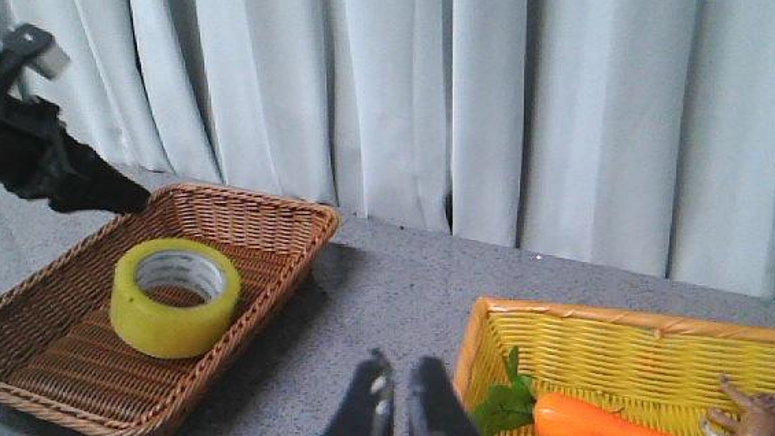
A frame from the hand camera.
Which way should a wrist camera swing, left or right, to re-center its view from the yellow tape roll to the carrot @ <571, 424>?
right
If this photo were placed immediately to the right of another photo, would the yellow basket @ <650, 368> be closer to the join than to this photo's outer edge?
no
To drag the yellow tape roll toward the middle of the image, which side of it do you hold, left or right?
right
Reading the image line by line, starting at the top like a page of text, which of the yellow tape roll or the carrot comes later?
the carrot
